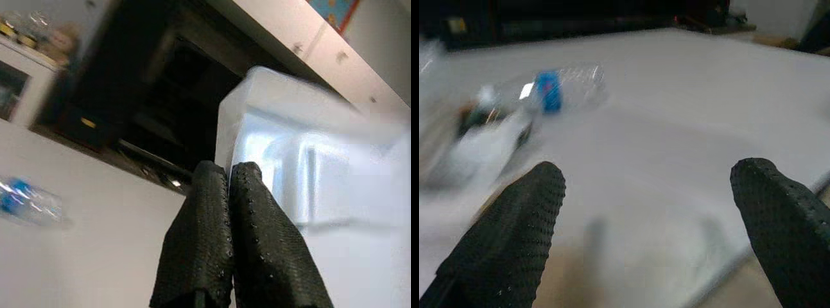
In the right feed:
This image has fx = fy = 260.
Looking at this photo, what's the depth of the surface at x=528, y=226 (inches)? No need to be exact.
3
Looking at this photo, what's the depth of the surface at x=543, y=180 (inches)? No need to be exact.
3
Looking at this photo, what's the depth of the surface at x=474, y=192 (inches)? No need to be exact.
8
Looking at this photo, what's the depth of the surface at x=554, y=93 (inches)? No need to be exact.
13
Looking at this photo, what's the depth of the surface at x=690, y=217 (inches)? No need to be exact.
8
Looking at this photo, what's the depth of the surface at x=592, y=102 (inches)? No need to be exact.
15
